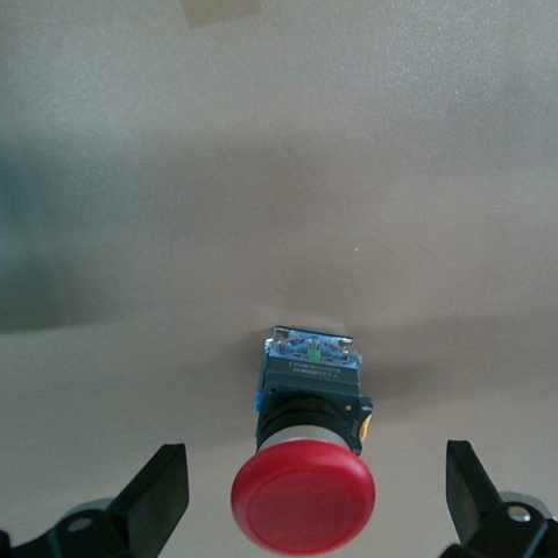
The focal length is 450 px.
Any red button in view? Yes.
